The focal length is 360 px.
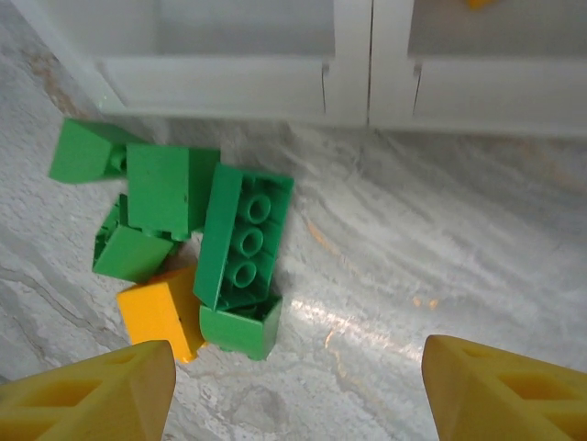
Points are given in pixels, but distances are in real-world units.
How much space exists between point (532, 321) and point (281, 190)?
0.129 metres

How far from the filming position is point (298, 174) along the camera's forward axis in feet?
0.578

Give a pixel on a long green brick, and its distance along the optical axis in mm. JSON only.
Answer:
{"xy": [242, 240], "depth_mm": 159}

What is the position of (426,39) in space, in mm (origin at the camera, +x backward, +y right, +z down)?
(-150, 55, -76)

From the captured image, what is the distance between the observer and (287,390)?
0.647 feet

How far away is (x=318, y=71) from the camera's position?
124mm

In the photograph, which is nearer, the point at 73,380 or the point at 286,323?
the point at 73,380

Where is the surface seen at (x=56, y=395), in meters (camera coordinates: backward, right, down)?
(-0.070, -0.047, 0.035)

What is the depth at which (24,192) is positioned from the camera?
22.0 cm

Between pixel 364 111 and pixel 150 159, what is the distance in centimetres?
9.5

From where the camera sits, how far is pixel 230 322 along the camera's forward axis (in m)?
0.164

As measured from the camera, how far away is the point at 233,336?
167 mm

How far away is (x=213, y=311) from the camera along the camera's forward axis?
16.3 cm

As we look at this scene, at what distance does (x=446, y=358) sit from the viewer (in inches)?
3.18

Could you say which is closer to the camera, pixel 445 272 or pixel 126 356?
pixel 126 356

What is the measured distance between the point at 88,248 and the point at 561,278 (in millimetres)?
249

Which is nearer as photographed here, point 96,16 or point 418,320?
point 96,16

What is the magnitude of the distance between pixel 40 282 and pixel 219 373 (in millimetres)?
132

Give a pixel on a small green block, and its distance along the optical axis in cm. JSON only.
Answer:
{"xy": [241, 329], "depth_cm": 16.3}
